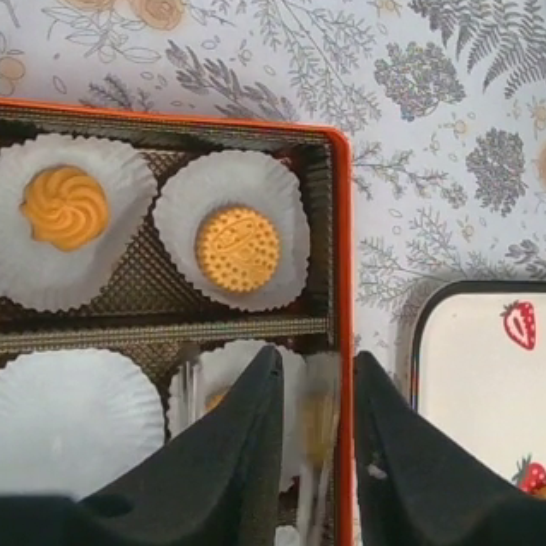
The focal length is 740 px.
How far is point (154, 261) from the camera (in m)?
0.395
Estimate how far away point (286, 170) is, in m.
0.428
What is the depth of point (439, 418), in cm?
50.4
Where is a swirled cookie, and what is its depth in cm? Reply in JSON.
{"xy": [65, 207], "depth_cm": 36.2}
